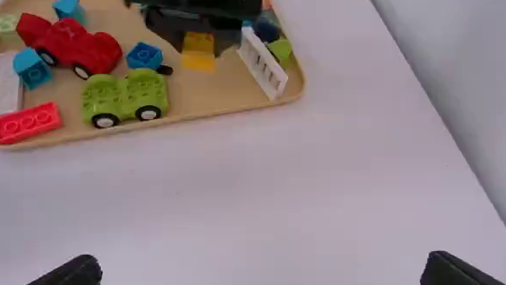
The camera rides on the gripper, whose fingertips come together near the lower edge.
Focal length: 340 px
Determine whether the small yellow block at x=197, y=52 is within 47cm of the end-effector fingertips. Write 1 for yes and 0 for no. 1
